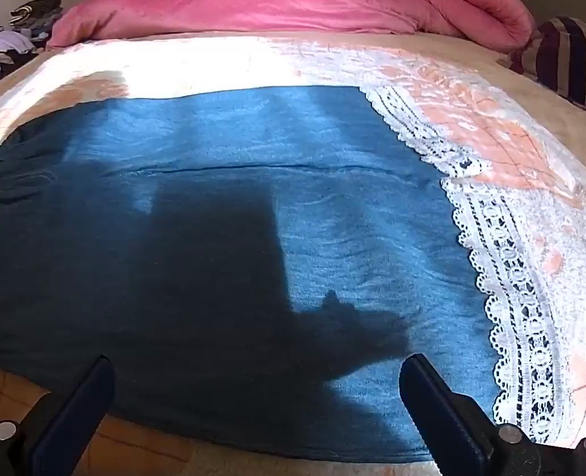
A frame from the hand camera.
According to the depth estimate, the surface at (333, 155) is 29 centimetres from the camera.
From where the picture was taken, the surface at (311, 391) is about 15 centimetres away.
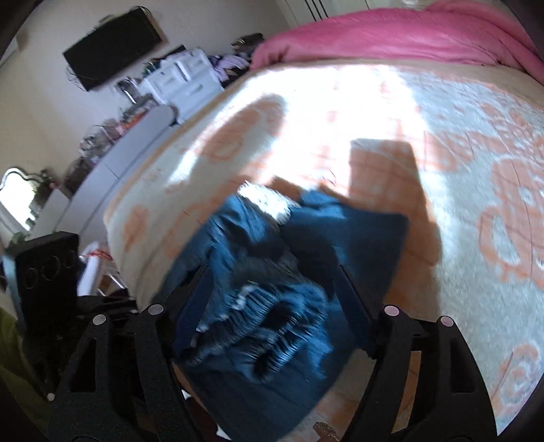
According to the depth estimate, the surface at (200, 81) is 134 centimetres from the camera.
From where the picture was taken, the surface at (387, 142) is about 24 centimetres away.
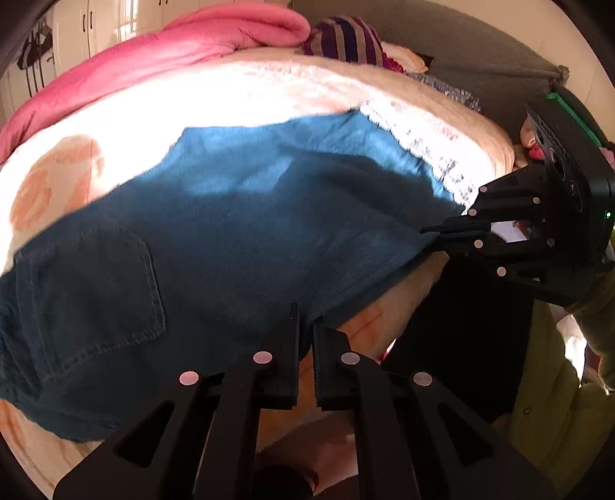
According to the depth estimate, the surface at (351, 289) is 14 centimetres from the camera.
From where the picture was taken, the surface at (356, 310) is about 14 centimetres away.
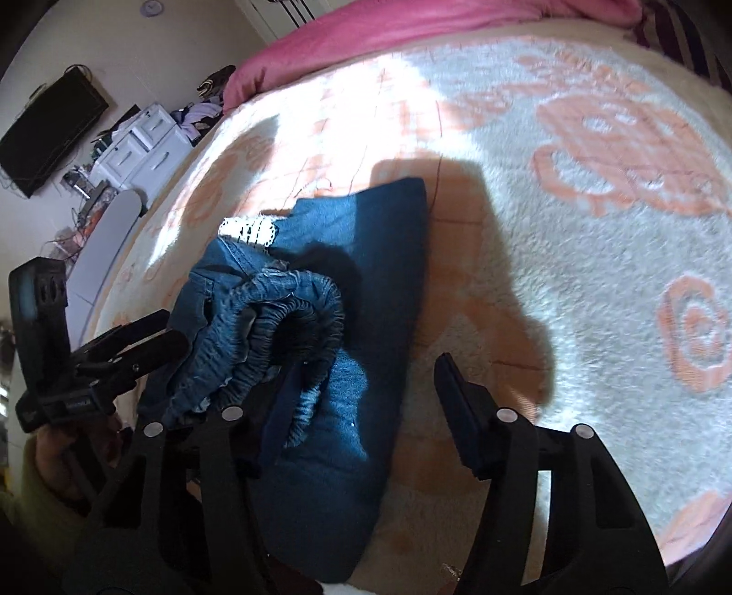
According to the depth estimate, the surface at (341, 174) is 25 centimetres from the camera.
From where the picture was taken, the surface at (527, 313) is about 12 centimetres away.
